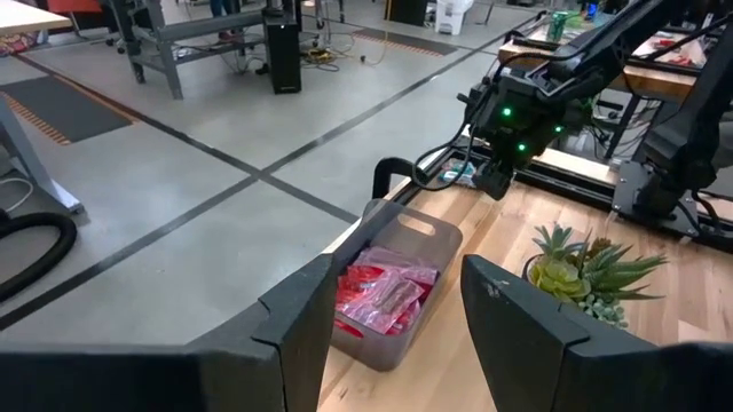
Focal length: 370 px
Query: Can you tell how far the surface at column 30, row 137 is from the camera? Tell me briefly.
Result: Maybe 2.51m.
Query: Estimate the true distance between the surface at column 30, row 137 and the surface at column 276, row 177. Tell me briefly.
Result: Straight line: 1.79m.
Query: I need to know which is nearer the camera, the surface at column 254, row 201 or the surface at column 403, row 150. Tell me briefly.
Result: The surface at column 254, row 201, I think.
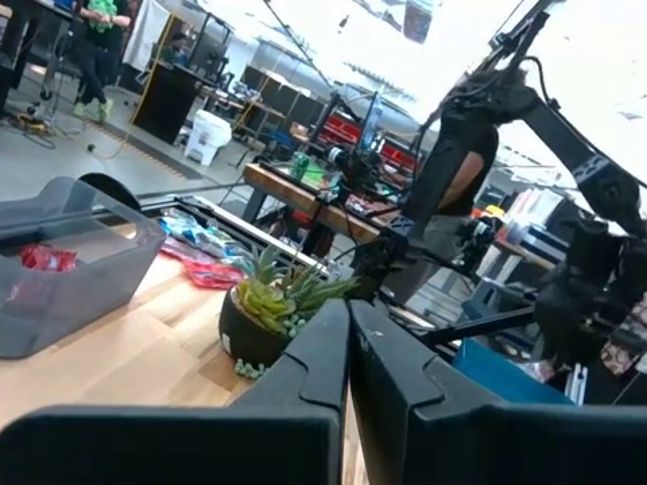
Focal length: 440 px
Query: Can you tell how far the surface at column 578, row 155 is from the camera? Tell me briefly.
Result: Maybe 0.58m.
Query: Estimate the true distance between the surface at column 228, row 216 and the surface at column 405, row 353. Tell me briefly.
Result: Straight line: 0.84m.
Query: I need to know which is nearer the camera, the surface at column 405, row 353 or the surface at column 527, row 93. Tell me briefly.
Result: The surface at column 405, row 353, I think.
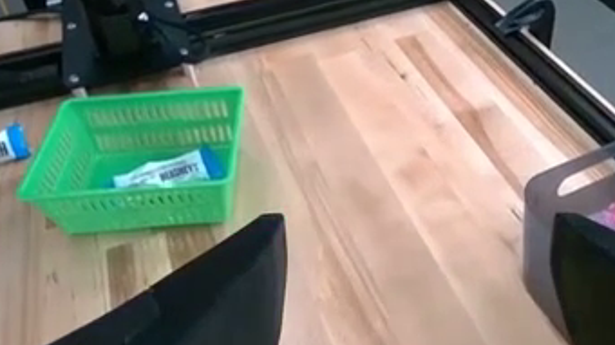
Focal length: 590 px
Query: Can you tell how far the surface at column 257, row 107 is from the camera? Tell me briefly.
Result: Maybe 0.57m.
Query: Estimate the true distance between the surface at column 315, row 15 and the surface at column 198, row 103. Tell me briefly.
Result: Straight line: 0.22m.
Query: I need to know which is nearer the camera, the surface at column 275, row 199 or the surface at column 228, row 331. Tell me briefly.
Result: The surface at column 228, row 331, I think.
